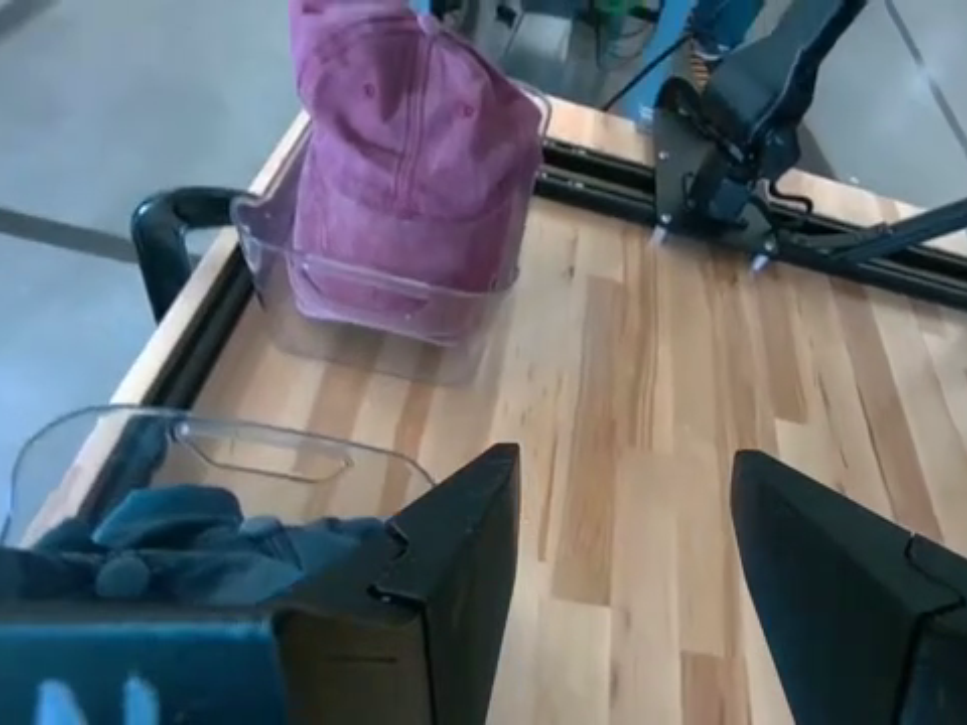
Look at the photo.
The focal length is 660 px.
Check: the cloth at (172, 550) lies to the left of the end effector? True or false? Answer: True.
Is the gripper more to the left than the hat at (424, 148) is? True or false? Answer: False.
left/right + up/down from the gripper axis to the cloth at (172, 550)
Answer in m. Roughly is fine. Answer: Left by 0.18 m, down by 0.10 m.
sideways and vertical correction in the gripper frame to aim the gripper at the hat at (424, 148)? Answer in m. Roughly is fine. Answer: Left by 0.12 m, up by 0.05 m.
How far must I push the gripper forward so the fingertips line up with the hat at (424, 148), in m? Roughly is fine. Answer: ~0.35 m.
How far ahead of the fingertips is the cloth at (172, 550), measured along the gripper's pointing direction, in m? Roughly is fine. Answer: ~0.13 m.
